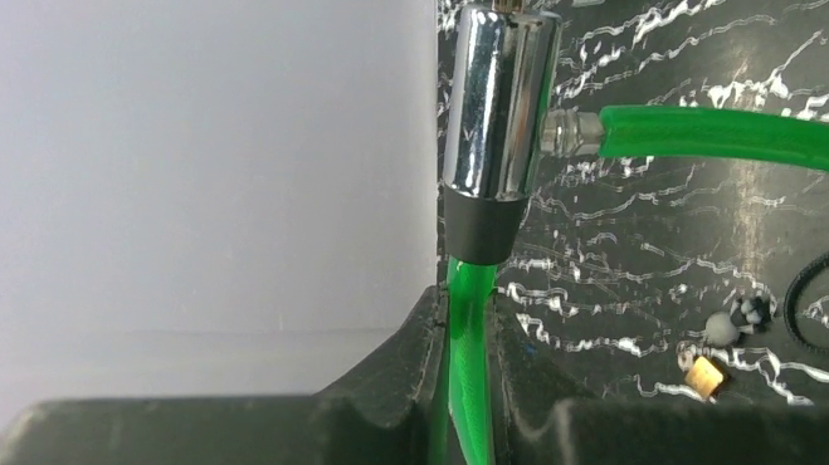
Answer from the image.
Ignore everything else; how wide is the probably slick lock barrel at x=508, y=42?
0.018 m

How long is the probably slick lock barrel at x=508, y=42 at its longest point?
0.054 m

